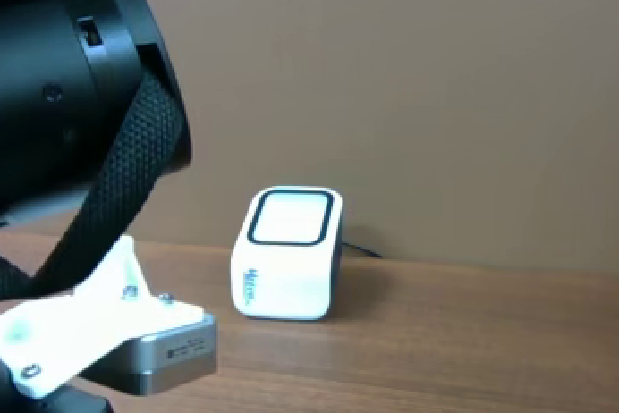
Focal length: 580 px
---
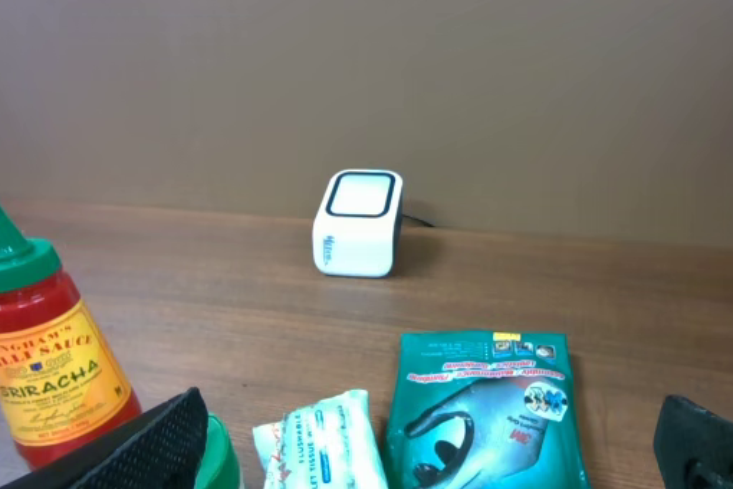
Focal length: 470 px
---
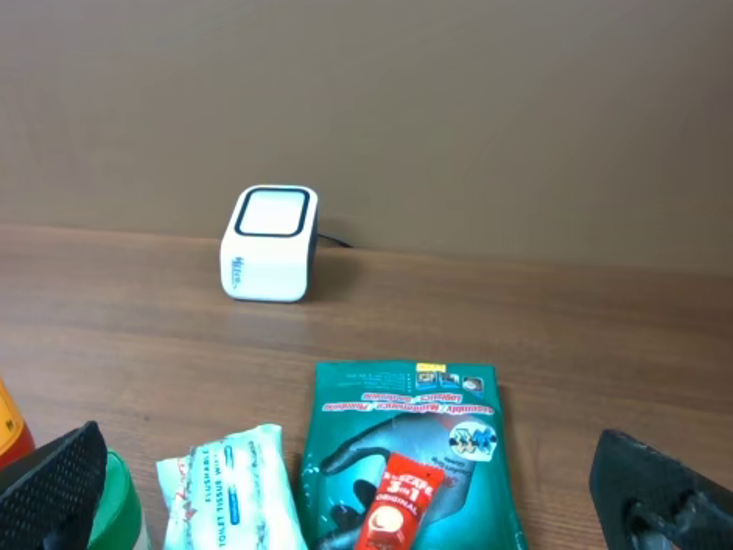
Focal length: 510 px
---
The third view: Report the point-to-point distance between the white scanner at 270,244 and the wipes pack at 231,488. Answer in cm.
27.5 cm
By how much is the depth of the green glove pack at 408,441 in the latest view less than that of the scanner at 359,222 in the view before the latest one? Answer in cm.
18.8 cm
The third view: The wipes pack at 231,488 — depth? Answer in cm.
27.0 cm
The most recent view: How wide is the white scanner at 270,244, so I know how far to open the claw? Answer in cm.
9.5 cm
